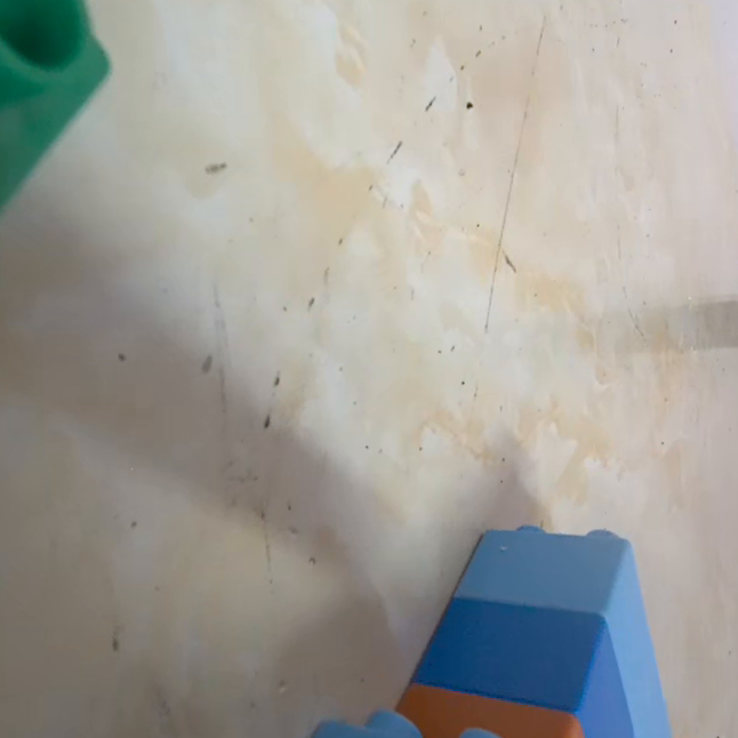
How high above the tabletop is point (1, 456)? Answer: 0.000 metres
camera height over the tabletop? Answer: 0.070 metres
